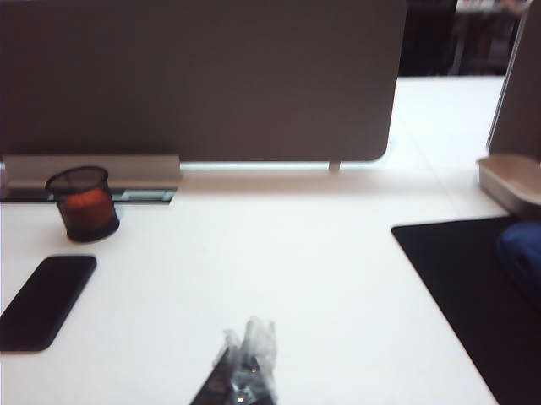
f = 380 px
[request] what is distance between the tabletop at <279, 262> and the phone at <46, 299>
Answer in inches.
[reply] 12.6
[request] Now find how far the black mat at <461, 295> is from pixel <292, 48>. Answer in inches.
[reply] 18.9
[request] Quick one: depth of the black mat at <461, 295>, in inches?
[reply] 20.3
[request] What is the direct line distance between pixel <406, 150> and pixel <436, 267>, in inches?
[reply] 16.3
[request] Looking at this photo, would you say the phone at <46, 299> is nearer to the camera than pixel <406, 150>?
[reply] yep
[request] What's the camera's distance to pixel <51, 301>, in inches?
[reply] 20.2
